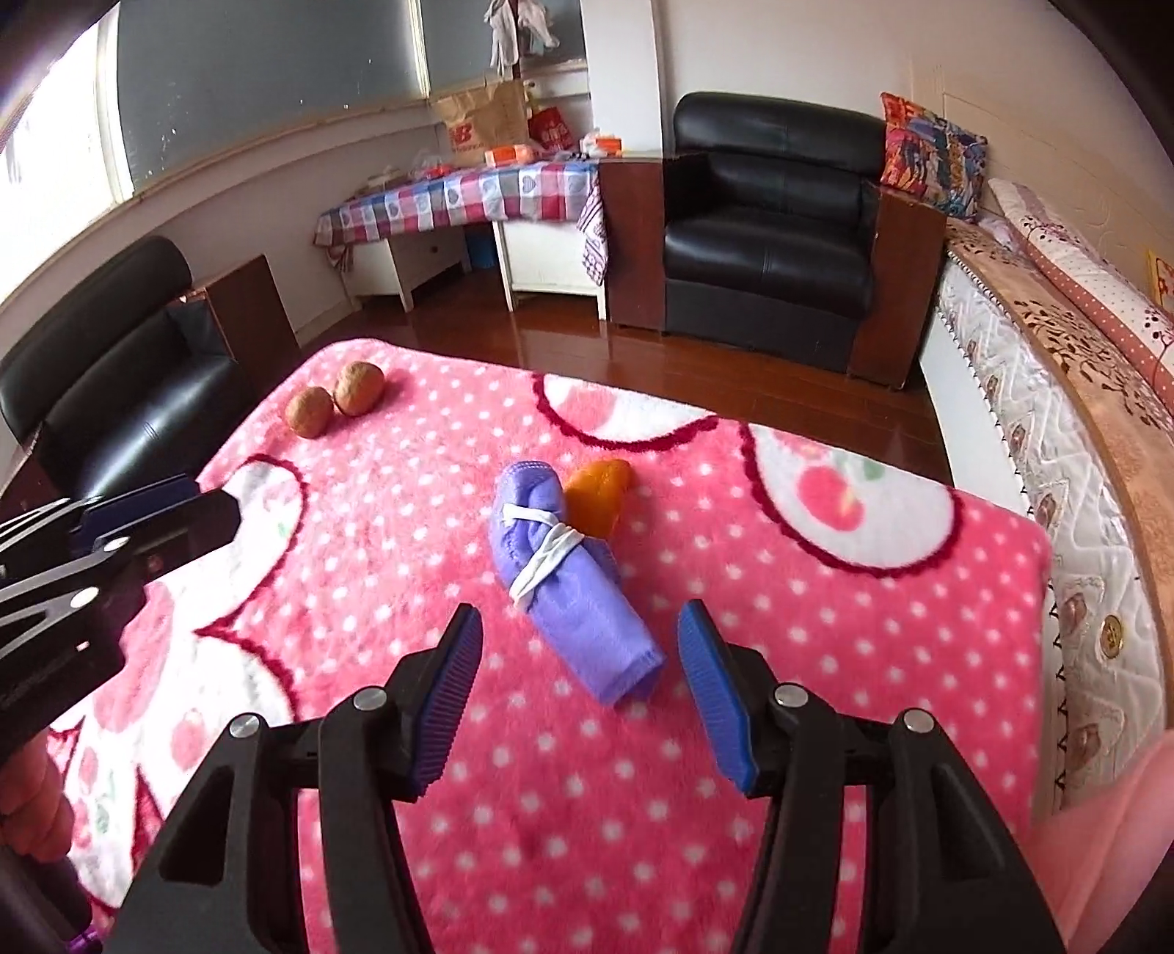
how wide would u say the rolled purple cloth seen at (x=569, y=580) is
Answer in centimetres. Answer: 3.7 cm
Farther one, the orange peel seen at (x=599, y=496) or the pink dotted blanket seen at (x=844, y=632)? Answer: the orange peel
